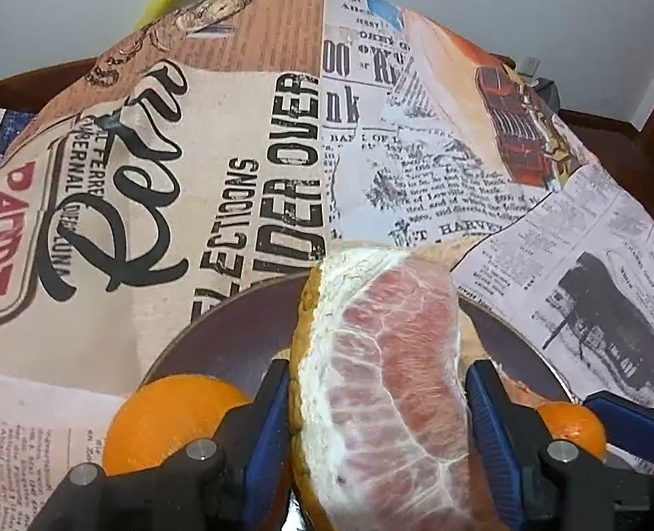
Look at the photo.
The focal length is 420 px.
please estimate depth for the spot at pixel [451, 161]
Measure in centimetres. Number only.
32.3
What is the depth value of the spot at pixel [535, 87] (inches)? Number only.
50.3
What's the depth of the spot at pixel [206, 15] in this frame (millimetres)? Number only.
423
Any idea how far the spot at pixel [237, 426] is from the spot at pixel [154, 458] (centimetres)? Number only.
3.7
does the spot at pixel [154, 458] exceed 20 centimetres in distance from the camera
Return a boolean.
false
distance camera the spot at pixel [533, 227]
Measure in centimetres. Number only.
27.1
